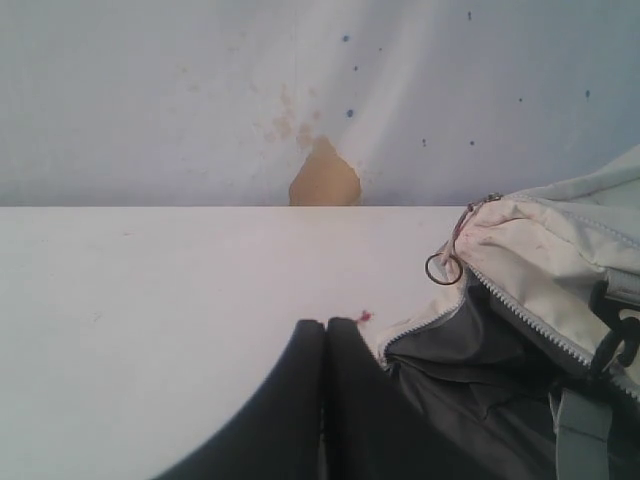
Please tell me the depth of point column 89, row 197 as seen from the camera. [centimetres] Answer in JSON.
Answer: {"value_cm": 80}
Please tell me the depth of point column 301, row 451 as seen from the camera. [centimetres] Answer in JSON.
Answer: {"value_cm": 7}
Please tell me the depth of point column 616, row 239 as seen from the camera. [centimetres] Answer in JSON.
Answer: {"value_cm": 28}
Please tell me the depth of point column 446, row 134 as seen from the camera. [centimetres] Answer in JSON.
Answer: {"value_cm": 75}
Please tell me the depth of point column 47, row 80 as seen from the camera. [centimetres] Answer in JSON.
Answer: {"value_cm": 72}
Please tell me the depth of point column 355, row 103 as seen from the camera. [centimetres] Answer in JSON.
Answer: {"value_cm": 73}
Give me the range from the camera to point column 144, row 422. [centimetres] Answer in JSON.
Answer: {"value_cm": 38}
Can you measure point column 47, row 80 to point column 446, row 134 (centimetres)? Answer in JSON.
Answer: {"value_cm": 59}
